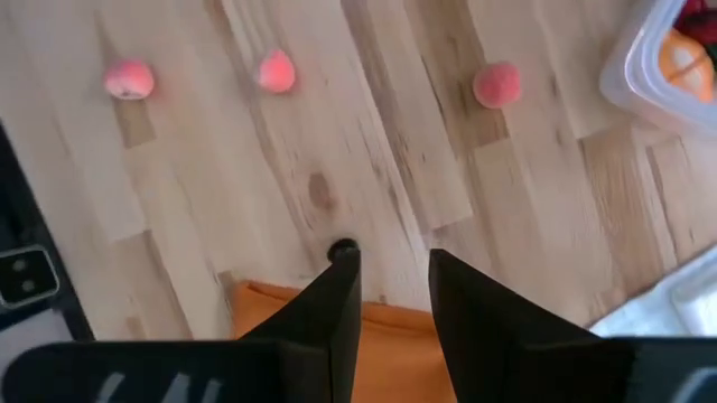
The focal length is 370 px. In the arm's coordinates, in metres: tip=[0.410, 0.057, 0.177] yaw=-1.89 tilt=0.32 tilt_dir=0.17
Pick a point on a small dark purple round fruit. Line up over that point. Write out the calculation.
Small dark purple round fruit: at (336, 245)
Where the gripper would land: (414, 207)
Offset right in the image ≈ -0.063 m
Offset up in the image ≈ -0.033 m
Image right, in the arm's axes = (cos(yaw), sin(yaw)) = (cos(-1.89), sin(-1.89)) = (-0.314, -0.949)
Image up, in the arm's axes = (-sin(yaw), cos(yaw)) = (0.949, -0.314)
Move = offset right × image right + offset up × image up = -0.063 × (-0.314, -0.949) + (-0.033) × (0.949, -0.314) = (-0.012, 0.070) m
Target = tip + move = (0.410, 0.057) + (-0.012, 0.070) = (0.398, 0.127) m
Distance to move = √((-0.012)² + 0.070²) = 0.071 m
Already lined up (within 0.02 m)? 0.071 ≥ 0.02, so no
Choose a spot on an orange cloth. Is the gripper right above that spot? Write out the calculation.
Orange cloth: at (381, 319)
Where the gripper would land: (414, 207)
Offset right in the image ≈ -0.026 m
Offset up in the image ≈ -0.094 m
Image right, in the arm's axes = (cos(yaw), sin(yaw)) = (cos(-1.89), sin(-1.89)) = (-0.314, -0.949)
Image up, in the arm's axes = (-sin(yaw), cos(yaw)) = (0.949, -0.314)
Move = offset right × image right + offset up × image up = -0.026 × (-0.314, -0.949) + (-0.094) × (0.949, -0.314) = (-0.081, 0.054) m
Target = tip + move = (0.410, 0.057) + (-0.081, 0.054) = (0.329, 0.111) m
Distance to move = √((-0.081)² + 0.054²) = 0.097 m
Lined up (within 0.02 m)? 0.097 ≥ 0.02, so no
